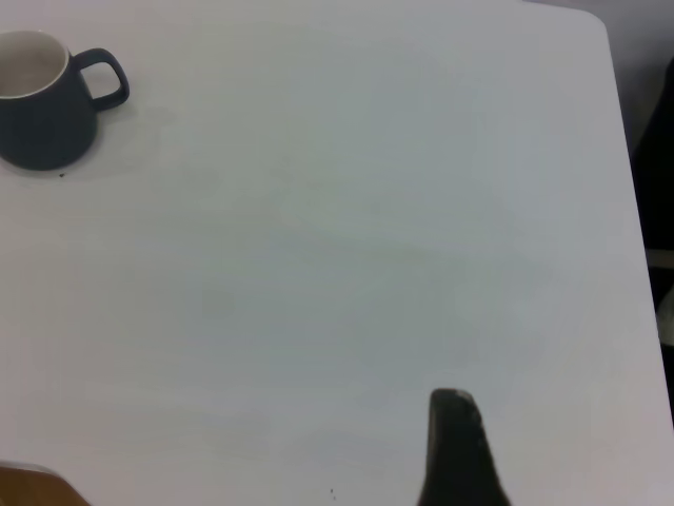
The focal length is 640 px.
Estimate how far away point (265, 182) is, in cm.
57.0
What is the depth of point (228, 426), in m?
0.462
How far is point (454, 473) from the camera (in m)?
0.094
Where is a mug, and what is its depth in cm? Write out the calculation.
Position in the image: (47, 100)
Edge pixels: (64, 45), (64, 167)
Size in pixels = 167 - 45 = 122 px
Actual size: about 10.3 cm
Depth = focal length * actual size / size in pixels = 640 * 10.3 / 122 = 54.0 cm
